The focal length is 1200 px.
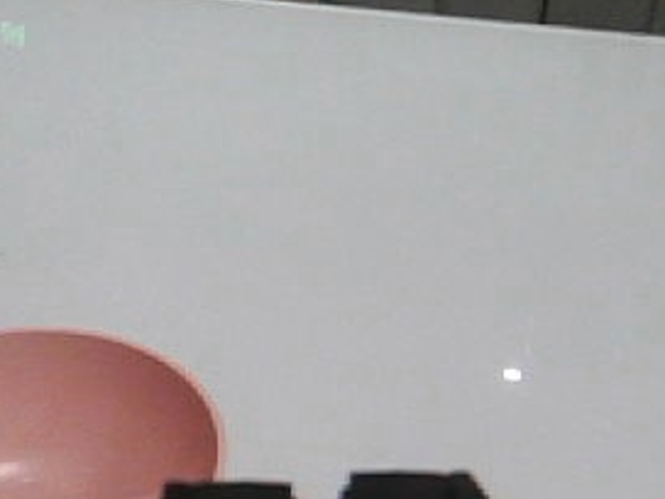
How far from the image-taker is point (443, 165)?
2.238 ft

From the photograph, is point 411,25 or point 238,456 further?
point 411,25

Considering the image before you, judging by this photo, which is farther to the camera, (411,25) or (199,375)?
(411,25)

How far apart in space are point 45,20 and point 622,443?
535mm

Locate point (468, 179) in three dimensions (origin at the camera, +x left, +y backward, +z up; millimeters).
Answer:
(-75, -666, 38)

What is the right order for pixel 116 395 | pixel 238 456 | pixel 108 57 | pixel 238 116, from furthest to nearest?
pixel 108 57, pixel 238 116, pixel 238 456, pixel 116 395

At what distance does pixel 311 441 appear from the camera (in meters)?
0.472

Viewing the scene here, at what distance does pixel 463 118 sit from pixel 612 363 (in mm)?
247

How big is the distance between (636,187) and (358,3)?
2.077 feet

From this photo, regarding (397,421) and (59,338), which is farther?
(397,421)

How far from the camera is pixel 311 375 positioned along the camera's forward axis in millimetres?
507

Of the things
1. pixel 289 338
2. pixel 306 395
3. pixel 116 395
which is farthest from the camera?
pixel 289 338

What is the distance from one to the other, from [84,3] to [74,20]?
0.113 feet

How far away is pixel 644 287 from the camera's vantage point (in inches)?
22.89

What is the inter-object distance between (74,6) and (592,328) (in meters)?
0.489

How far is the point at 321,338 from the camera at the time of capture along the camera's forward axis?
0.530m

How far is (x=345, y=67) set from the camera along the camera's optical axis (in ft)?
2.613

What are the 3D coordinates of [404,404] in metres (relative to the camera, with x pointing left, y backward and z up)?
(-0.029, -0.495, -0.064)

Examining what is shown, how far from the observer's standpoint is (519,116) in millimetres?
741

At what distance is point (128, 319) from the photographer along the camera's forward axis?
1.757ft

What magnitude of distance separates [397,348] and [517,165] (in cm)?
19.8

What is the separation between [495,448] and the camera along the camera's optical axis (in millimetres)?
474

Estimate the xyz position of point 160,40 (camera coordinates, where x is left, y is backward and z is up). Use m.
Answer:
(0.118, -0.820, 0.143)
